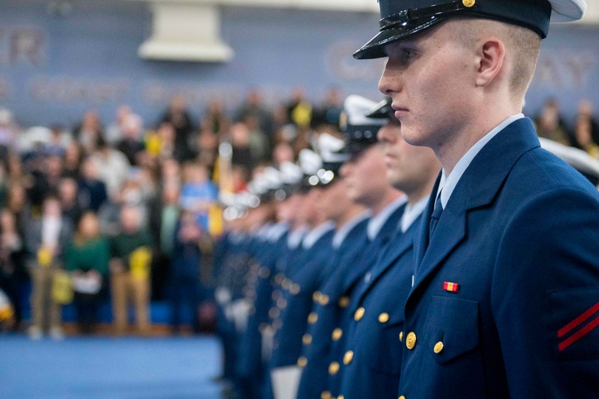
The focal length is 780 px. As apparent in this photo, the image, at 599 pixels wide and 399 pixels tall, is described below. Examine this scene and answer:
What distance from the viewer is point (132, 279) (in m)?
10.8

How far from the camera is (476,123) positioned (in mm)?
1403

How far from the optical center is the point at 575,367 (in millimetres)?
1129

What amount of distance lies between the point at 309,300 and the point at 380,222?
97 cm

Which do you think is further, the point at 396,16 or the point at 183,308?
the point at 183,308

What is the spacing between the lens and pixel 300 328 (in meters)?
3.67

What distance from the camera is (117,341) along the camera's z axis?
10224 millimetres

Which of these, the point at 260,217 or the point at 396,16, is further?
the point at 260,217

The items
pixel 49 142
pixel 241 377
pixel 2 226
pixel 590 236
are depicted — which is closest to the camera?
pixel 590 236

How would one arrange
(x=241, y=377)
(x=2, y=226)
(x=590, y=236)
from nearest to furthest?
(x=590, y=236)
(x=241, y=377)
(x=2, y=226)

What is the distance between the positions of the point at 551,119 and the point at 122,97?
7885 millimetres

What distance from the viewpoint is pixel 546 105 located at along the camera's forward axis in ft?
45.8

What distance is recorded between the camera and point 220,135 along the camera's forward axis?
13.2 metres

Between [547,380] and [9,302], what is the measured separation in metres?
10.3

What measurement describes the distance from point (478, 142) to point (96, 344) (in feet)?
30.3

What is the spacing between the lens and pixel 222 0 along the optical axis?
14312 millimetres

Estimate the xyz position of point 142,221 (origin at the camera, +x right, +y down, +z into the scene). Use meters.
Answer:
(-2.29, 0.32, 11.36)

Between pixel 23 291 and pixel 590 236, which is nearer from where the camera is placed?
pixel 590 236

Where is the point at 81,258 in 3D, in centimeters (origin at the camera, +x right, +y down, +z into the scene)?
(-297, 80, 1057)

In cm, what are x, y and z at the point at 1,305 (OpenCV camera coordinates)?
(-392, 140, 1020)

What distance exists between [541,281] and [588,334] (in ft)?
0.32

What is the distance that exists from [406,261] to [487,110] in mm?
758

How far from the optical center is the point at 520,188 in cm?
127
